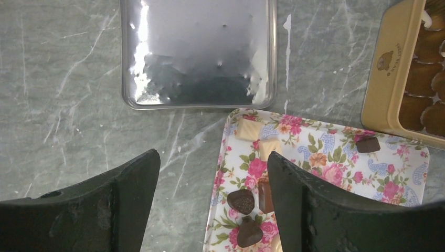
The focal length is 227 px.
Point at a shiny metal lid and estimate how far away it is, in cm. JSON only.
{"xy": [199, 52], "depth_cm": 27.9}
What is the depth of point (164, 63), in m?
0.273
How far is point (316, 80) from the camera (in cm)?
30.6
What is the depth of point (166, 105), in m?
0.275
